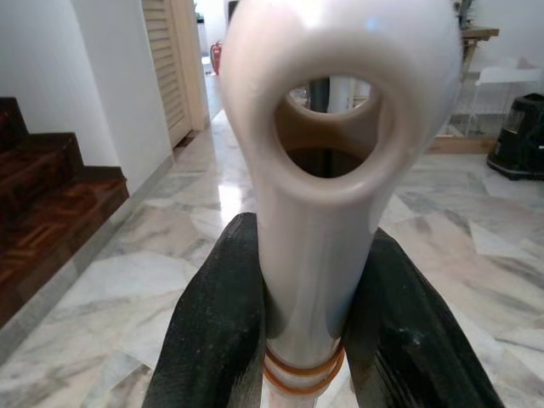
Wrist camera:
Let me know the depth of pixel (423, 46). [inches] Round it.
Around 2 in.
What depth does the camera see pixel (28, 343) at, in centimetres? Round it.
The camera is 101 cm from pixel (28, 343).
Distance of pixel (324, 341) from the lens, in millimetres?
Estimated at 79 mm.
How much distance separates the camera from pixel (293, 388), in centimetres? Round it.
Its depth is about 9 cm.
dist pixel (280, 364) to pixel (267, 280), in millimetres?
Around 28 mm, point to point.
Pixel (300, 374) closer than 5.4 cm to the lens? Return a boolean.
False
